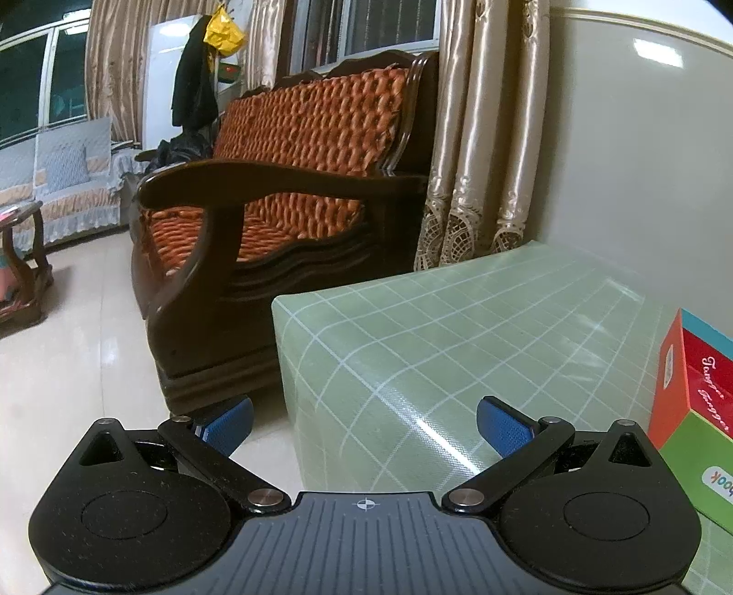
### If you measured straight from the spot at (225,201) to the spot at (389,412) with a ruler, what would you get? Tell me briefly.
Close to 41.9 cm.

### Give the 3D distance separating the spot at (434,452) and the spot at (251,487). Tell me briefly.
Roughly 13.9 cm in a straight line.

### How far is the spot at (225,201) from where the picture was taken? Tell me briefly.
Roughly 47.0 cm from the viewpoint.

### Along the viewing direction, how far away is the spot at (389,412)? Tell me briefly.
It's 20.5 cm away.

### how far away is the spot at (434,452) from the camera in this shot
Tell me briefly.
18.0 cm or so.

